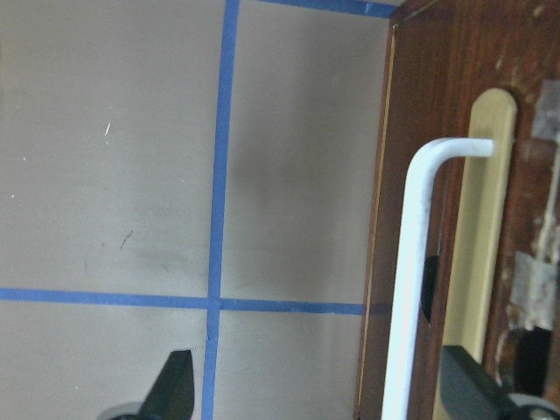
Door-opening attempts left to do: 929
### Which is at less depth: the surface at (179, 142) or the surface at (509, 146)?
surface at (509, 146)

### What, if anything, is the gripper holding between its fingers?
Nothing

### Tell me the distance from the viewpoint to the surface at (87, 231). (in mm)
317

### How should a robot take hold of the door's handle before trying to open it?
Close the fingers around the straight middle part of the handle, then pull gently and steadily.

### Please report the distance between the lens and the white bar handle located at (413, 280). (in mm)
181

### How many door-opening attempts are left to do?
There are 929 door-opening attempts left to do.

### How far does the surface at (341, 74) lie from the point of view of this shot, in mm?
312

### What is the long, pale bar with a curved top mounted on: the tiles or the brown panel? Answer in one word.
Panel

